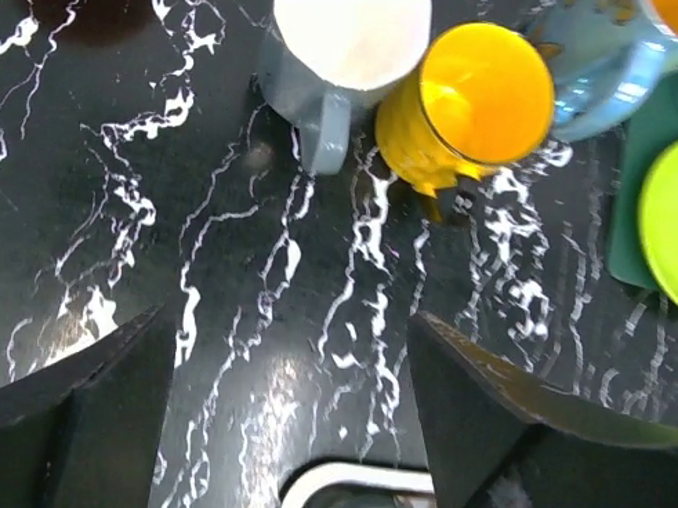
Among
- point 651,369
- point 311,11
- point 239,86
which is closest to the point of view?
point 311,11

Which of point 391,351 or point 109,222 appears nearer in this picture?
point 109,222

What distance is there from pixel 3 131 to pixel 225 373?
0.677ft

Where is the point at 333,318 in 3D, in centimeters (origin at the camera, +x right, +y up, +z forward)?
(-0.4, -4.4, 36.7)

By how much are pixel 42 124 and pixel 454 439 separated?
0.33 metres

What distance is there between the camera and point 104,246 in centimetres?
33.0

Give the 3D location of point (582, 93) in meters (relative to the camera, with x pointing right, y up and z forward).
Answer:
(0.167, 0.111, 0.382)

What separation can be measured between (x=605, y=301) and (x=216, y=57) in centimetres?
34.2

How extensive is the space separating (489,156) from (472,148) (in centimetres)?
2.9

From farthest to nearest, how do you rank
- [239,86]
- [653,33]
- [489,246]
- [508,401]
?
[489,246]
[239,86]
[653,33]
[508,401]

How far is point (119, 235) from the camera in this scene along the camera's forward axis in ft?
1.09

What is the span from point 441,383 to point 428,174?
0.25 m

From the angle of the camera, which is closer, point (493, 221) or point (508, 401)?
point (508, 401)

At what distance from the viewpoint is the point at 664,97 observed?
455 millimetres

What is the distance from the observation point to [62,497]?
7.4 centimetres

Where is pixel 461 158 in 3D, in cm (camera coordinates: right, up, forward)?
(6.8, 5.4, 30.7)

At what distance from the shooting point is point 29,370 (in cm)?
31.2

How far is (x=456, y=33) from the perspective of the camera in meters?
0.32

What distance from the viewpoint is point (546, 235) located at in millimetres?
418

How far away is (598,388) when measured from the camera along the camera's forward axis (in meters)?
0.42

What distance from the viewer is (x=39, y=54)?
0.33 m

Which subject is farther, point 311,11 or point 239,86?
point 239,86

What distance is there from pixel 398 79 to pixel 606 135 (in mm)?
249
